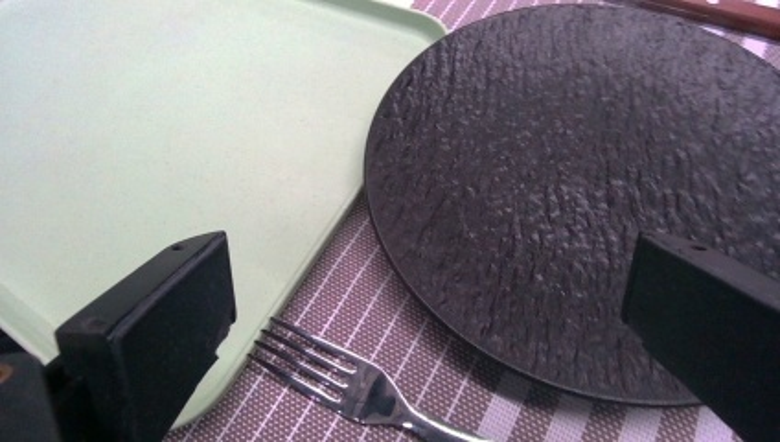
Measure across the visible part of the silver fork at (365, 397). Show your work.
Real size ≈ 2.1 cm
Edges: (355, 418), (381, 370)
Size in pixels = √((381 − 355)² + (418 − 370)²) = 55 px
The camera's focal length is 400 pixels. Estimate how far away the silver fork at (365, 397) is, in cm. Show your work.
Distance = focal length × real size / size in pixels = 400 × 2.1 / 55 = 15.3 cm
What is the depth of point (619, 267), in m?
0.17
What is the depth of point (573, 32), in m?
0.22
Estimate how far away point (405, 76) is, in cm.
21.5
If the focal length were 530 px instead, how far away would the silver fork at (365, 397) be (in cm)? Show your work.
Distance = focal length × real size / size in pixels = 530 × 2.1 / 55 = 20.2 cm
